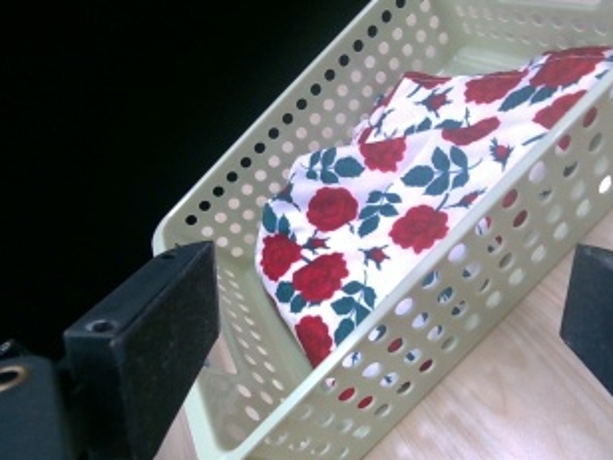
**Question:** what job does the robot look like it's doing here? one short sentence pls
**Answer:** It seems to be picking up fabric from a basket or placing it in there.

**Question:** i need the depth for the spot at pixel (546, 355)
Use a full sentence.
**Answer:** The distance from the camera to the spot at pixel (546, 355) is 0.191 meters.

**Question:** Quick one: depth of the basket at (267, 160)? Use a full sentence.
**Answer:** The camera is separated from the basket at (267, 160) by 0.337 meters.

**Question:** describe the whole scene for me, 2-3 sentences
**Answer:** A pale green plastic basket with round holes sits on a light wood-look surface, holding a white fabric item printed with red roses and dark green leaves. Black gripper fingers show at the left and right edges of the view. The upper left background is very dark.

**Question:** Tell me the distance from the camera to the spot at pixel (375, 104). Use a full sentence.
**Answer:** From the viewpoint of this photo, the spot at pixel (375, 104) is 0.343 meters away.

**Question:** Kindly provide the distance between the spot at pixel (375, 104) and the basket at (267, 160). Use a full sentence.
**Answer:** From the spot at pixel (375, 104) to the basket at (267, 160) it is 0.097 meters.

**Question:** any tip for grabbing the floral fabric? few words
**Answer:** Pinch a raised fold, lift gently.

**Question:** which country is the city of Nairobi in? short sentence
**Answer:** Nairobi is in Kenya.

